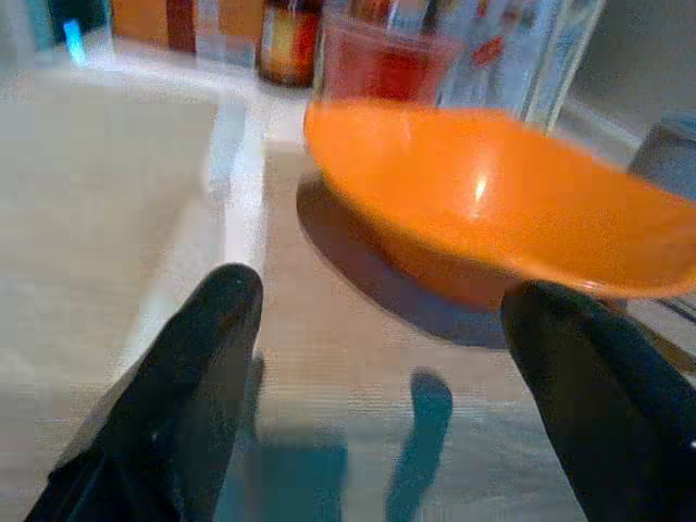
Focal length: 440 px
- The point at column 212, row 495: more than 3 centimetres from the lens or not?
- Yes.
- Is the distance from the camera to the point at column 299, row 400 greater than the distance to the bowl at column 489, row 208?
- No.
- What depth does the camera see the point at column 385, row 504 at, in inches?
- 7 inches from the camera.
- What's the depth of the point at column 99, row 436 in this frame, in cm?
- 6 centimetres.
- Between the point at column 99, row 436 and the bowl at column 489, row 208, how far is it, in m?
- 0.26 metres
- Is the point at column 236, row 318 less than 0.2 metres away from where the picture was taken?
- Yes.
